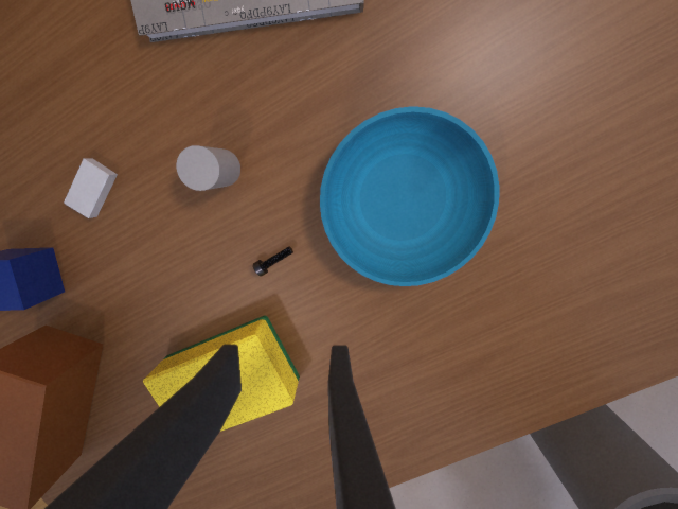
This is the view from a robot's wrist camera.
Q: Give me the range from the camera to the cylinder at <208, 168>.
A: From the viewpoint of this photo, the cylinder at <208, 168> is 200 mm away.
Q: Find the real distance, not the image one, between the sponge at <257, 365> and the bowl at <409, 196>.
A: The direct distance between the sponge at <257, 365> and the bowl at <409, 196> works out to 158 mm.
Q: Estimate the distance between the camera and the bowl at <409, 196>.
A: The bowl at <409, 196> appears at a camera distance of 234 mm.
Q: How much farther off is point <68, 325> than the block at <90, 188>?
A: In this image, point <68, 325> is behind the block at <90, 188> by roughly 39 mm.
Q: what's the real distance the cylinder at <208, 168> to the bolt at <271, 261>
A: Straight-line distance, the cylinder at <208, 168> to the bolt at <271, 261>: 78 mm.
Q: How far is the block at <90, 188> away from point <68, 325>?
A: The distance from the block at <90, 188> to point <68, 325> is 119 mm.
